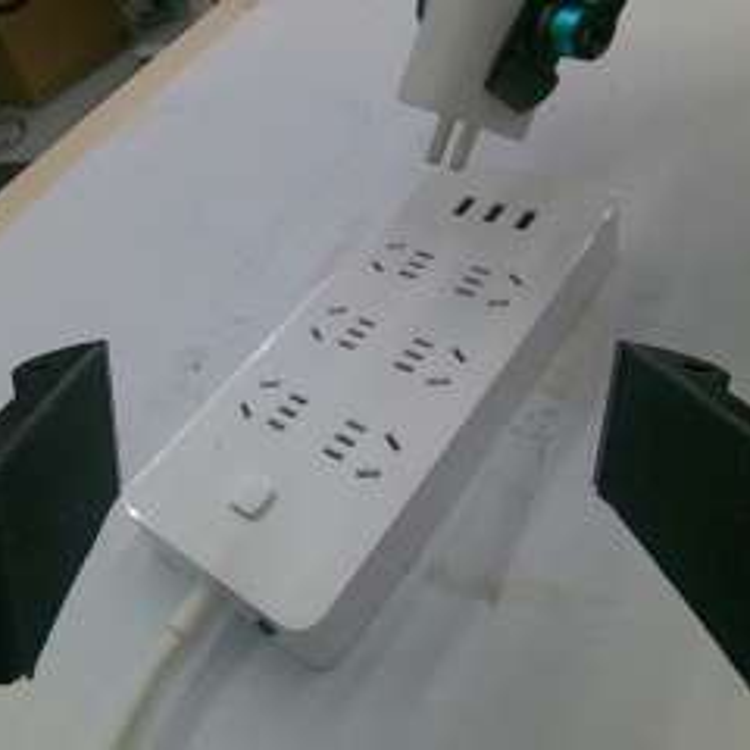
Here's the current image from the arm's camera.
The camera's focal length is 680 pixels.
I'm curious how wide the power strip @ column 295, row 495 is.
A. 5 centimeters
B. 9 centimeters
B.

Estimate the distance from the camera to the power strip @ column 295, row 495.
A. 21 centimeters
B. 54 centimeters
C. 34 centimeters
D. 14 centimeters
A.

